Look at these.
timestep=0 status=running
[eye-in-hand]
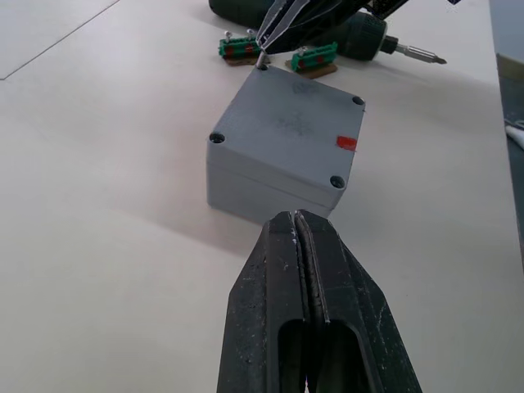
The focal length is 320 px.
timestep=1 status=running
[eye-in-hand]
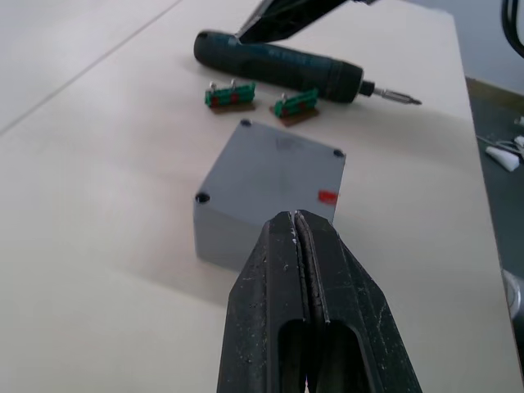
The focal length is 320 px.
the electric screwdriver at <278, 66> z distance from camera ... 31.4 cm
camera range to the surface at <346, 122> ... 31.8 cm
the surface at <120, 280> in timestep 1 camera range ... 18.8 cm
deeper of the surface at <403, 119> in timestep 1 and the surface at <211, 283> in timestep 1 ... the surface at <403, 119> in timestep 1
